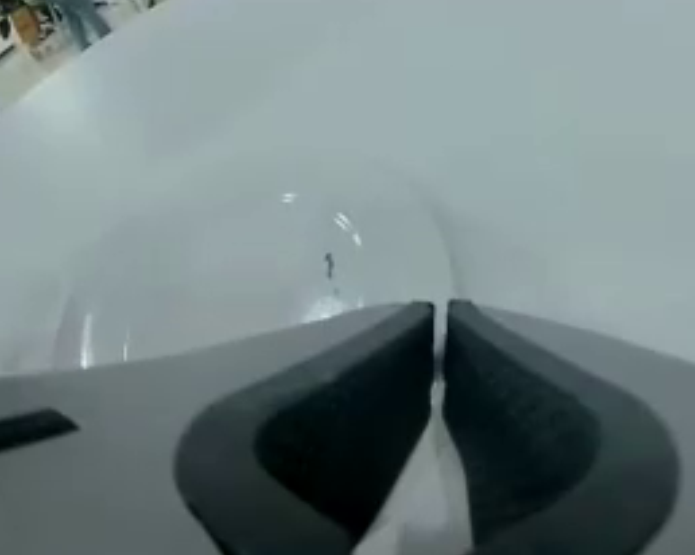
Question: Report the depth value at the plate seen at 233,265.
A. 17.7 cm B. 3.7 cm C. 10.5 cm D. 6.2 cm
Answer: A. 17.7 cm

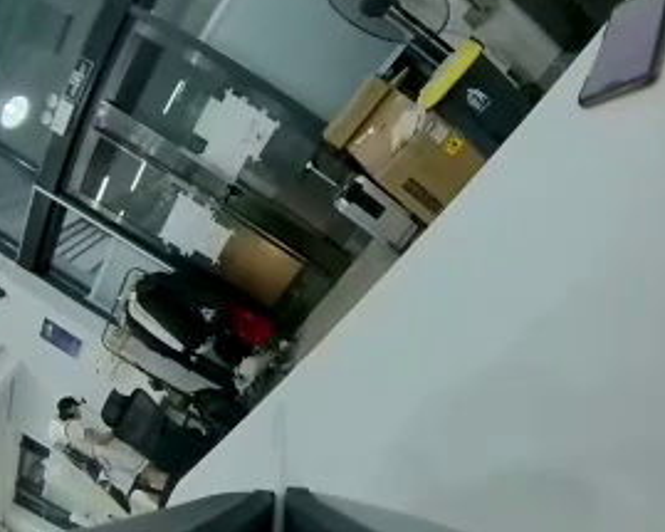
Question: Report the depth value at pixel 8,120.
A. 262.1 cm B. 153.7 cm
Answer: A. 262.1 cm

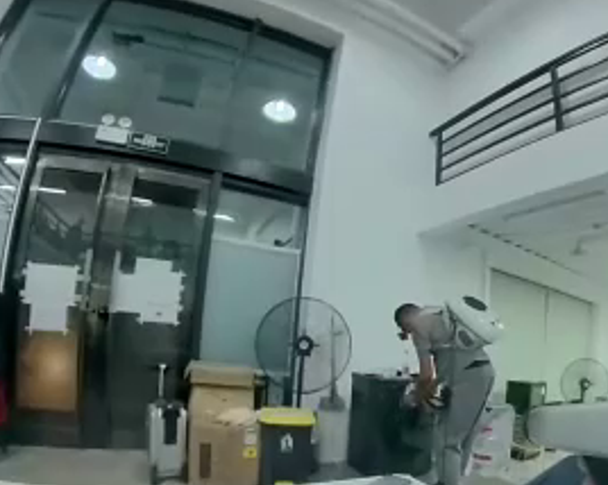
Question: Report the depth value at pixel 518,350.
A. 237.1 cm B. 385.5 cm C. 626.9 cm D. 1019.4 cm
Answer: B. 385.5 cm

